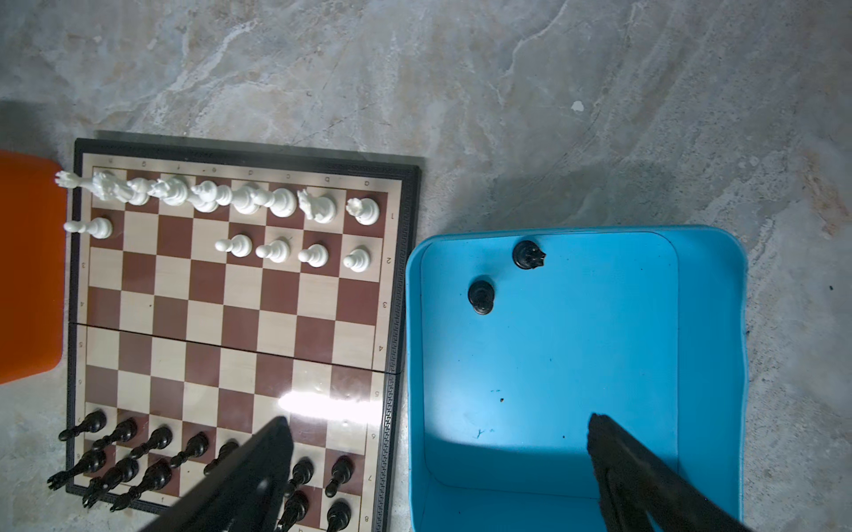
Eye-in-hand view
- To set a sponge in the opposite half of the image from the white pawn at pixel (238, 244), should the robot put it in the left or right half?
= right
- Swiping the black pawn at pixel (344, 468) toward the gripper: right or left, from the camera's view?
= right
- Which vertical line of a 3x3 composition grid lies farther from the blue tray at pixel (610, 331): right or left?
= left
